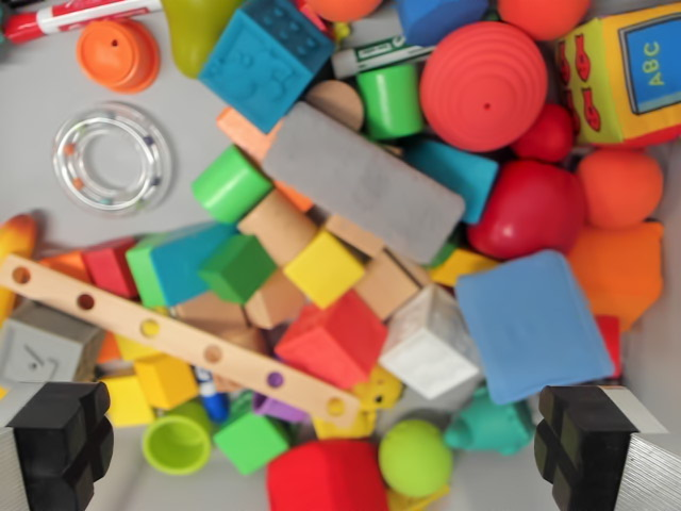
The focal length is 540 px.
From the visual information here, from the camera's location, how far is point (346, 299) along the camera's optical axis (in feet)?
1.35

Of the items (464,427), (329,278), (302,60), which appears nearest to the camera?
(302,60)

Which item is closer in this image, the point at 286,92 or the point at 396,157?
the point at 286,92

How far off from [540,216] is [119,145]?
31.5cm

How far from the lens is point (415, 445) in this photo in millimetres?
446

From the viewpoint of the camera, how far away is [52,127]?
41.6cm

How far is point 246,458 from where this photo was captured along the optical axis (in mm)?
459

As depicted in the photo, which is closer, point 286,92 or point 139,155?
point 286,92

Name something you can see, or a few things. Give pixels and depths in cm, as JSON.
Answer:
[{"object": "red block", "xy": [326, 477], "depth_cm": 42.4}, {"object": "grey bin", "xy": [43, 160], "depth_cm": 42.4}, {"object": "grey slab", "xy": [362, 193], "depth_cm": 35.1}, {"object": "small green cube", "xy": [250, 439], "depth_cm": 45.3}, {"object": "white cube", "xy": [432, 343], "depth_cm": 39.5}, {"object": "red cube", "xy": [330, 342], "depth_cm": 38.8}]

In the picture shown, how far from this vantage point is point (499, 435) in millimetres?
436

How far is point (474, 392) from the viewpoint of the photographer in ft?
1.57

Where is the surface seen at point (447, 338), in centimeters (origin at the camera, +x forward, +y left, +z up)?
(39.9, -7.4, -6.0)

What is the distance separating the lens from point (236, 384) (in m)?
0.44

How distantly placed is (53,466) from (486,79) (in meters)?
0.31

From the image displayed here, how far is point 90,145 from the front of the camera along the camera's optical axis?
0.42 m

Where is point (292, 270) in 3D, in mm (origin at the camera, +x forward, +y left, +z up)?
(396, 41, -10)

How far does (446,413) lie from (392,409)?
49 millimetres

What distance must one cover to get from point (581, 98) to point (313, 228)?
0.674 feet
